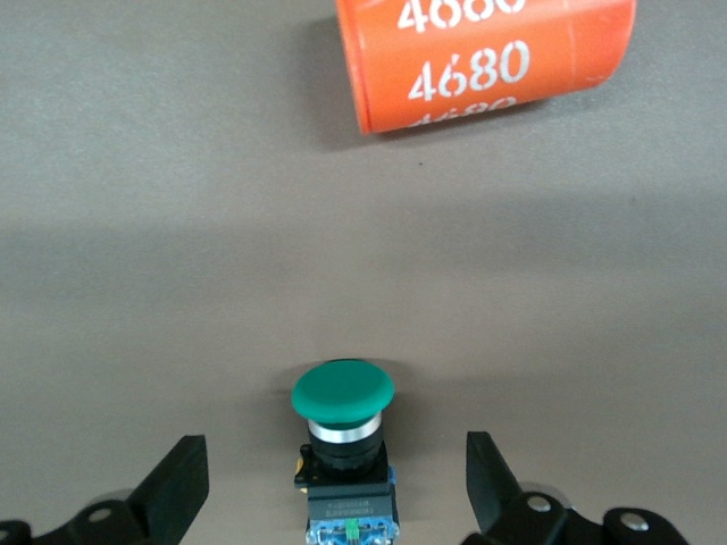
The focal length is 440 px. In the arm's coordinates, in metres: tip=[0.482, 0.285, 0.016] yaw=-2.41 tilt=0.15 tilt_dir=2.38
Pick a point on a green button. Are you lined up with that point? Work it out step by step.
Green button: at (344, 391)
Going straight down, the gripper lands at: (339, 443)
Error right in the image ≈ 0.003 m
Error up in the image ≈ 0.018 m
Image right, in the arm's axes = (cos(yaw), sin(yaw)) = (cos(-2.41), sin(-2.41)) = (-0.744, -0.668)
Image up, in the arm's axes = (-sin(yaw), cos(yaw)) = (0.668, -0.744)
Move = error right × image right + error up × image up = 0.003 × (-0.744, -0.668) + 0.018 × (0.668, -0.744) = (0.010, -0.015) m
Target = tip + move = (0.482, 0.285) + (0.010, -0.015) = (0.492, 0.270) m
Distance to move = √(0.010² + (-0.015)²) = 0.018 m
Lined up (within 0.02 m)? 0.018 < 0.02, so yes
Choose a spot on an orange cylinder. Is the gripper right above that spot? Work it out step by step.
Orange cylinder: at (427, 61)
Going straight down, the gripper lands at: (339, 443)
Error right in the image ≈ 0.030 m
Error up in the image ≈ 0.129 m
Image right, in the arm's axes = (cos(yaw), sin(yaw)) = (cos(-2.41), sin(-2.41)) = (-0.744, -0.668)
Image up, in the arm's axes = (-sin(yaw), cos(yaw)) = (0.668, -0.744)
Move = error right × image right + error up × image up = 0.030 × (-0.744, -0.668) + 0.129 × (0.668, -0.744) = (0.064, -0.116) m
Target = tip + move = (0.482, 0.285) + (0.064, -0.116) = (0.546, 0.169) m
Distance to move = √(0.064² + (-0.116)²) = 0.132 m
Lined up (within 0.02 m)? 0.132 ≥ 0.02, so no
